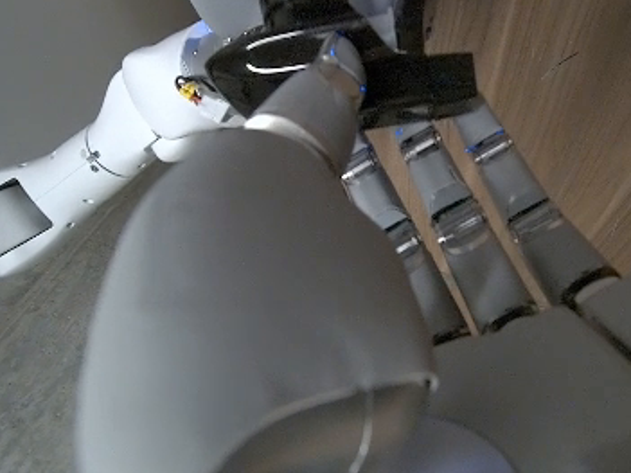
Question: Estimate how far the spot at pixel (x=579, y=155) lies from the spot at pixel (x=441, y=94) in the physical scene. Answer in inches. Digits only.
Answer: 14

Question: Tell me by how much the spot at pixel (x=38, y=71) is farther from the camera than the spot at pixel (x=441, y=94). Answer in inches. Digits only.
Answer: 40

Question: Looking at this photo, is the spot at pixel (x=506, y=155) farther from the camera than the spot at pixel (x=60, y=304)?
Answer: no

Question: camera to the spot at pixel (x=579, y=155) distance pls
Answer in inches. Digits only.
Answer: 16

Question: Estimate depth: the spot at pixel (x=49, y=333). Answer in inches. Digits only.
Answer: 41

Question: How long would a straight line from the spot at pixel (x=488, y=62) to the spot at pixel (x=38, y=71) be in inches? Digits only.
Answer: 46

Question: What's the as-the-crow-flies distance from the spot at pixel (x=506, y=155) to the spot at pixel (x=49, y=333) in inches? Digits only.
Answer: 45

